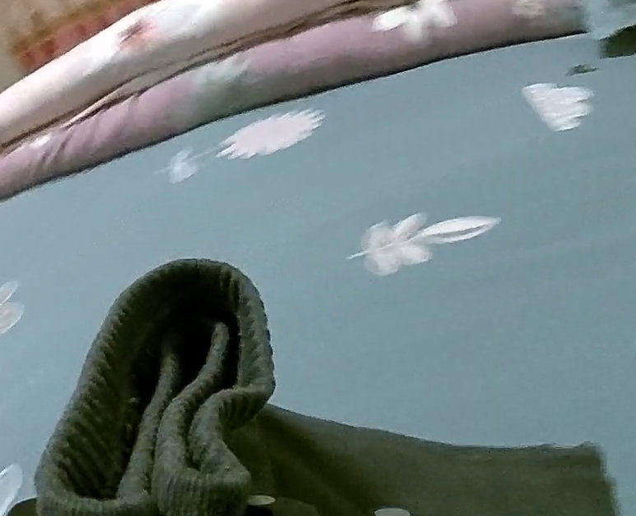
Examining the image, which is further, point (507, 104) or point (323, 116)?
point (323, 116)

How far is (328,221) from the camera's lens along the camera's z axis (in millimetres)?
589

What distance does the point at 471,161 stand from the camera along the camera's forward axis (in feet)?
1.97

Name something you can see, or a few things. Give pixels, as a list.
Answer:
- ribbed waistband (176,390)

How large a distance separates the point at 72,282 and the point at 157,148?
14.85 inches

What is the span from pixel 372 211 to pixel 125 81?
610mm

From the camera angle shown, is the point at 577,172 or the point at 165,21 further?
the point at 165,21

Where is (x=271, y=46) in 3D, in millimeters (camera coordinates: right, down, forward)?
(-61, -337, 934)

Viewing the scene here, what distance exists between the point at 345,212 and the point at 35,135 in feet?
2.45

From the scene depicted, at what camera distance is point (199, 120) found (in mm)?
982

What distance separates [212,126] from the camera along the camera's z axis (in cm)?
96.3

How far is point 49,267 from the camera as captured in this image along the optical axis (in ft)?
2.40

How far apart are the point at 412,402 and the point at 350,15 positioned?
715mm

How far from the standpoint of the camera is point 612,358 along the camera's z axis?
347 mm

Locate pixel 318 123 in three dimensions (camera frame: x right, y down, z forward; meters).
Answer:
(0.006, -0.182, 0.820)

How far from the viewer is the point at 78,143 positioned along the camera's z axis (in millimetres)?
1021

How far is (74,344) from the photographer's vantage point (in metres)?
0.55

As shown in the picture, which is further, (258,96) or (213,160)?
(258,96)
